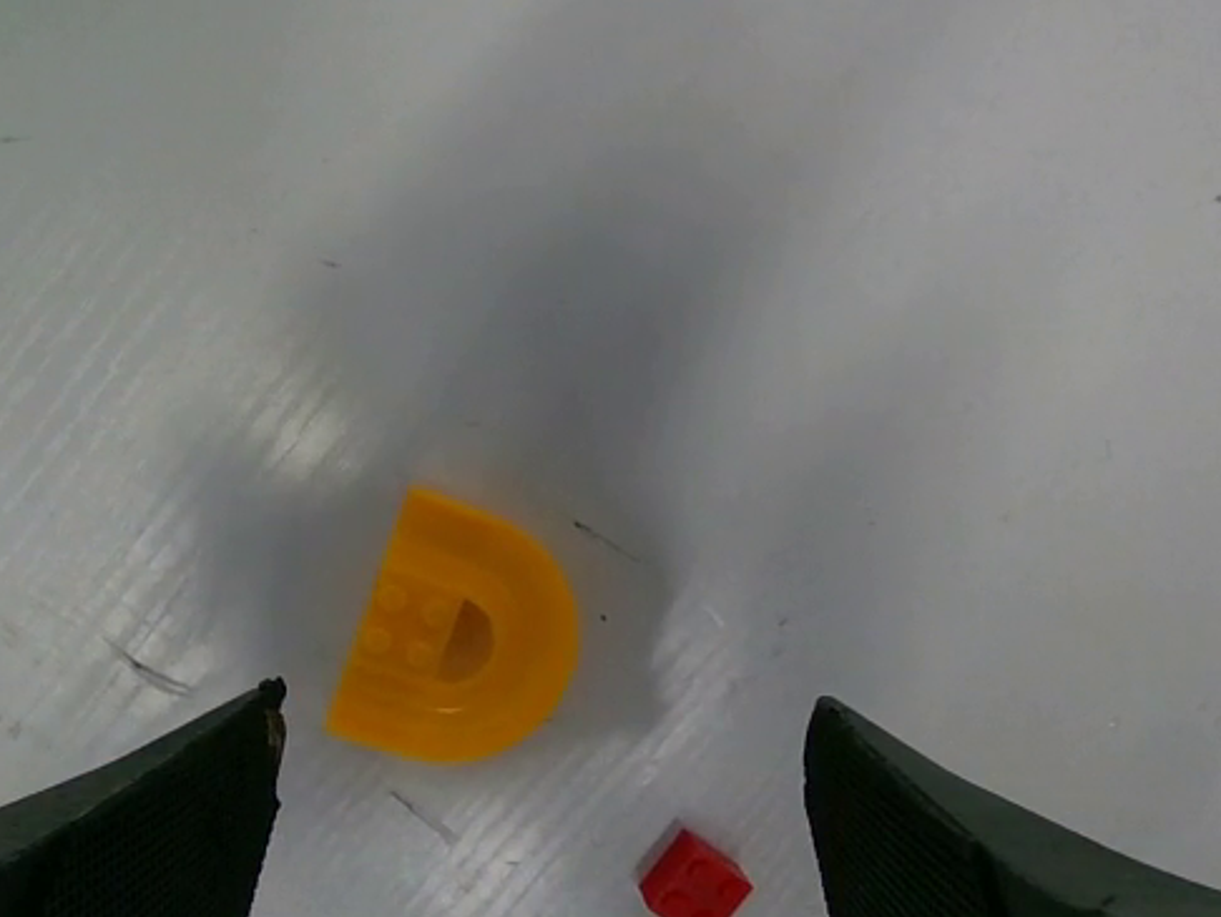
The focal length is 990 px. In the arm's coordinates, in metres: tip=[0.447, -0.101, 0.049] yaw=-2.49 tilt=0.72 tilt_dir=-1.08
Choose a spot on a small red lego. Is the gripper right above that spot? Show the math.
Small red lego: at (694, 885)
Spot straight below the gripper: (523, 657)
Gap right in the image ≈ 0.035 m
Gap up in the image ≈ -0.049 m
Image right, in the arm's axes = (cos(yaw), sin(yaw)) = (cos(-2.49), sin(-2.49)) = (-0.795, -0.606)
Image up, in the arm's axes = (-sin(yaw), cos(yaw)) = (0.606, -0.795)
Move = gap right × image right + gap up × image up = 0.035 × (-0.795, -0.606) + (-0.049) × (0.606, -0.795) = (-0.058, 0.018) m
Goal = tip + move = (0.447, -0.101) + (-0.058, 0.018) = (0.389, -0.083) m
Distance to move = √((-0.058)² + 0.018²) = 0.061 m
Lined up (within 0.02 m)? 0.061 ≥ 0.02, so no
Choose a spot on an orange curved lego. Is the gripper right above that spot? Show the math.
Orange curved lego: at (453, 624)
Spot straight below the gripper: (523, 657)
Gap right in the image ≈ -0.012 m
Gap up in the image ≈ 0.007 m
Image right, in the arm's axes = (cos(yaw), sin(yaw)) = (cos(-2.49), sin(-2.49)) = (-0.795, -0.606)
Image up, in the arm's axes = (-sin(yaw), cos(yaw)) = (0.606, -0.795)
Move = gap right × image right + gap up × image up = -0.012 × (-0.795, -0.606) + 0.007 × (0.606, -0.795) = (0.014, 0.002) m
Goal = tip + move = (0.447, -0.101) + (0.014, 0.002) = (0.461, -0.099) m
Distance to move = √(0.014² + 0.002²) = 0.014 m
Lined up (within 0.02 m)? 0.014 < 0.02, so yes
